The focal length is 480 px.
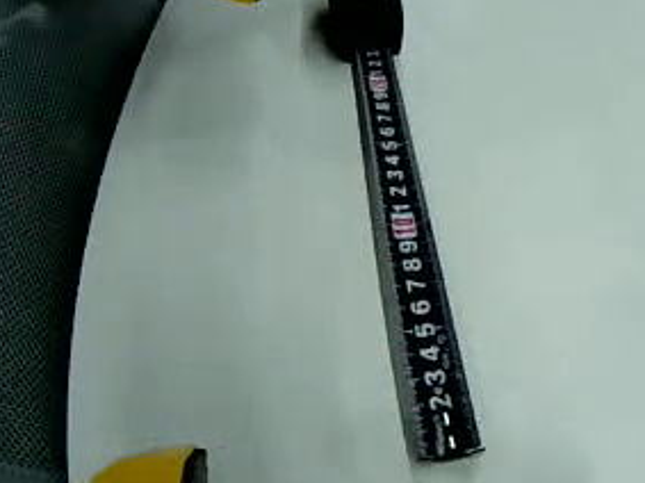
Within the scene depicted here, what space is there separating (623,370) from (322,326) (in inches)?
5.13

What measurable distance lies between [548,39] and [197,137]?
0.235 m

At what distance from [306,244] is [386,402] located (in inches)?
3.31

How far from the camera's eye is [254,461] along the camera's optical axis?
18.6 centimetres

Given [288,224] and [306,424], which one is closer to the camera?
[306,424]

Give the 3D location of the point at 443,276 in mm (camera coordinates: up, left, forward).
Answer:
(-16, -53, 207)

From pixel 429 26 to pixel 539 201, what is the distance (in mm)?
159

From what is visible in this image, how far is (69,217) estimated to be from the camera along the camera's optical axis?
29.0 centimetres

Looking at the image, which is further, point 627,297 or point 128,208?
point 128,208

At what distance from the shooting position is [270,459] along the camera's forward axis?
0.608 ft

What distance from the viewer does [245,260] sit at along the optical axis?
0.772ft

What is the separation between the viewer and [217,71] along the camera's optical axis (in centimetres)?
32.2

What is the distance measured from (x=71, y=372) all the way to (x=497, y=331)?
0.712ft

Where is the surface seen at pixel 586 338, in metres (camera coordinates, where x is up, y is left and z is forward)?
(-0.042, -0.108, 0.176)

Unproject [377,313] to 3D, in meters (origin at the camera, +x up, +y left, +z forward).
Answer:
(-0.031, -0.023, 0.206)

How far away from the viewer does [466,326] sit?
0.193 meters

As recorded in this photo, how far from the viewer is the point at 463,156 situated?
0.779 ft

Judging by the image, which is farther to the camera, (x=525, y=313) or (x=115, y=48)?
(x=115, y=48)

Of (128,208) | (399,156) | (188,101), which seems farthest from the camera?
(188,101)

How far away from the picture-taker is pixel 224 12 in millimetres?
366

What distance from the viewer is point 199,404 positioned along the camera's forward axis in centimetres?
20.4

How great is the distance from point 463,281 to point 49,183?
265mm

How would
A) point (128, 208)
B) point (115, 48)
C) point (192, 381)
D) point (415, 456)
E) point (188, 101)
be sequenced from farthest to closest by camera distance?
point (115, 48)
point (188, 101)
point (128, 208)
point (192, 381)
point (415, 456)
